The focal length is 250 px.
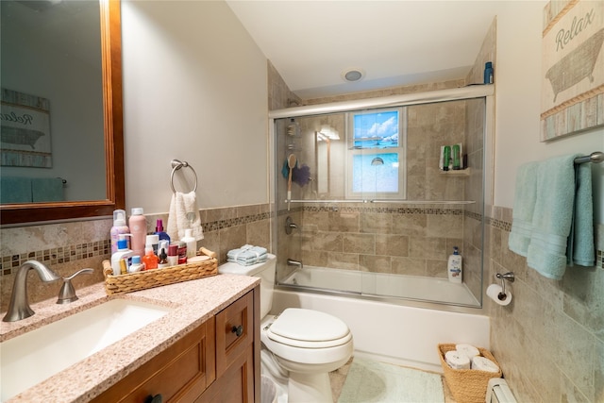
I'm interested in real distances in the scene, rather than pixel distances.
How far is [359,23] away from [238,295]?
1.91m

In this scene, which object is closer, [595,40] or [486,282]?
[595,40]

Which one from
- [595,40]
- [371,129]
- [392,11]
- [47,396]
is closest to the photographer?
[47,396]

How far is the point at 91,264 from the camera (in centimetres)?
92

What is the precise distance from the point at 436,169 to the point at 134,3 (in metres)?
2.29

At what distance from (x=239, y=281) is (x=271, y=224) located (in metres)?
1.18

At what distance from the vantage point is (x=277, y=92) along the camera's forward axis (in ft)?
7.54

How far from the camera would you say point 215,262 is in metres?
1.11

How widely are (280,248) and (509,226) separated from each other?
1650mm

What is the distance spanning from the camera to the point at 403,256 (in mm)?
2410

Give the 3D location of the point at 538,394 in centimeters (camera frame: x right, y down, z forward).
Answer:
(102, 83, 108)

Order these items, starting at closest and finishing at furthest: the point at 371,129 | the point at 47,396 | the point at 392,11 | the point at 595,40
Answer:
the point at 47,396, the point at 595,40, the point at 392,11, the point at 371,129

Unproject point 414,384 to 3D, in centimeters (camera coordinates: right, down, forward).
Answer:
(72, 117, 160)

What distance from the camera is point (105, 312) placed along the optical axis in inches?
33.1

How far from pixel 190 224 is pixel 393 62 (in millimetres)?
2004

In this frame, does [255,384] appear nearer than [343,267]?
Yes

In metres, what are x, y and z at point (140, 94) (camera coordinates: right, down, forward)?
(-0.71, -0.47, 1.09)

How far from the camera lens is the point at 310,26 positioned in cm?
181

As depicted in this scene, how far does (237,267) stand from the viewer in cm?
142

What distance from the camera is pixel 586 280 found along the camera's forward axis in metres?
0.81

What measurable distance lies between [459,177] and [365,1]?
1512 millimetres

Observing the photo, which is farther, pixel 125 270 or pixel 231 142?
pixel 231 142

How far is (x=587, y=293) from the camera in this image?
2.63 ft
